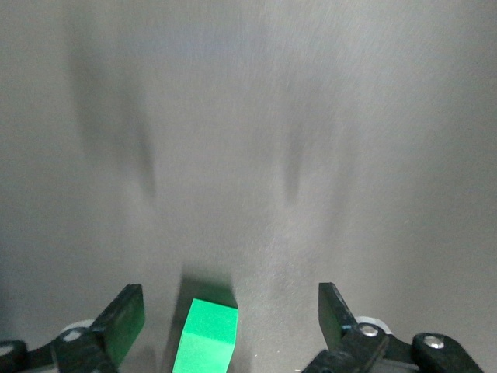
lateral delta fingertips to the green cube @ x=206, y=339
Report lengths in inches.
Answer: 0.7 in left
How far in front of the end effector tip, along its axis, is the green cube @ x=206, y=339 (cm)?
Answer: 2.0 cm
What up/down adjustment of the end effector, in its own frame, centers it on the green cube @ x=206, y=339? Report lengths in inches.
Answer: 1.3 in down
